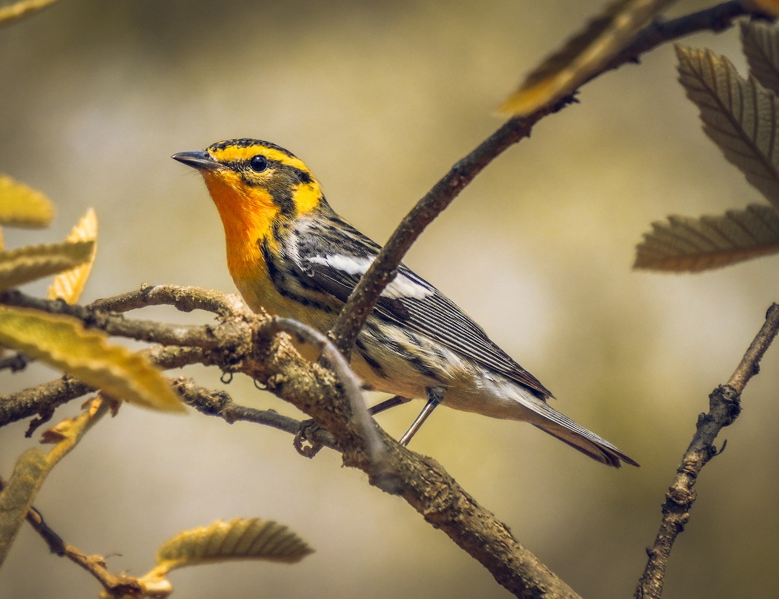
The warbler at pixel 402,317 — real length?
Options: 3.7 cm | 11.5 cm | 5.4 cm | 7.9 cm
Answer: 11.5 cm
